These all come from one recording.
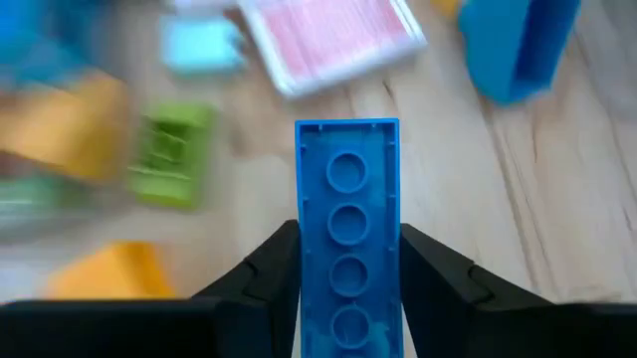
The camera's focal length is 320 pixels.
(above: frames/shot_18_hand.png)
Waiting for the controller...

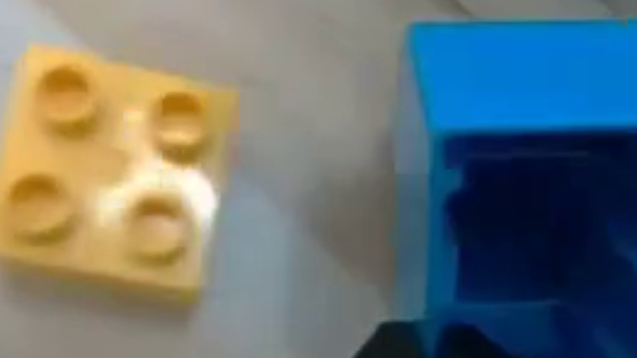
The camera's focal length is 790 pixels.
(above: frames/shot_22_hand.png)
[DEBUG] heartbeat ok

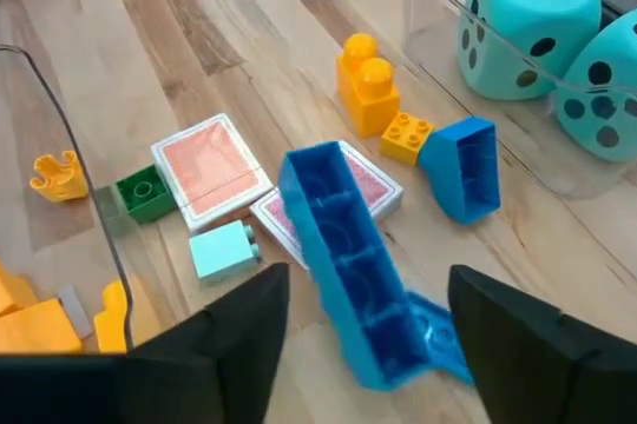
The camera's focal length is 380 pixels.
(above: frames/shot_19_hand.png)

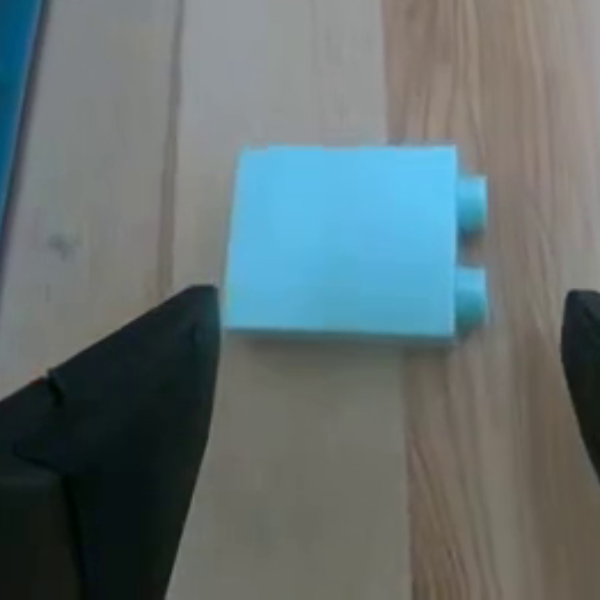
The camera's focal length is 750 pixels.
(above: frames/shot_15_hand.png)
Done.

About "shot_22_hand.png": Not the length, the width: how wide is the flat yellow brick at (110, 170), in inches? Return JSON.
{"answer_in": 1.2}
